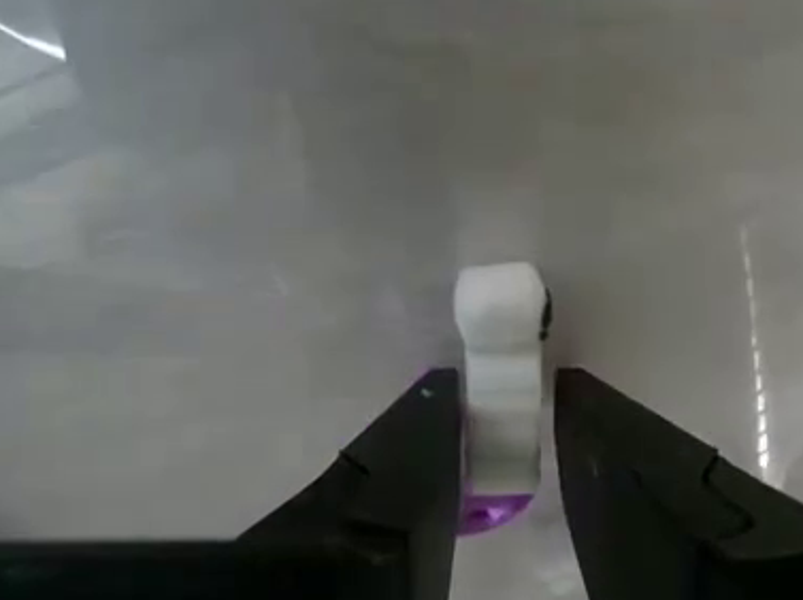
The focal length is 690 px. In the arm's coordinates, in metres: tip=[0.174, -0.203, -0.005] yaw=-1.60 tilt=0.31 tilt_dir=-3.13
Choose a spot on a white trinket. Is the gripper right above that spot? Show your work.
White trinket: pixel (501, 343)
Spot straight below the gripper: (508, 397)
Gap right in the image ≈ -0.001 m
Gap up in the image ≈ 0.014 m
Image right, in the arm's axes = (cos(yaw), sin(yaw)) = (cos(-1.60), sin(-1.60)) = (-0.029, -1.000)
Image up, in the arm's axes = (-sin(yaw), cos(yaw)) = (1.000, -0.029)
Move = gap right · image right + gap up · image up = -0.001 · (-0.029, -1.000) + 0.014 · (1.000, -0.029) = (0.014, 0.001) m
Target = tip + move = (0.174, -0.203) + (0.014, 0.001) = (0.188, -0.202) m
Length of the move = √(0.014² + 0.001²) = 0.014 m
Lined up (within 0.02 m)? 0.014 < 0.02, so yes
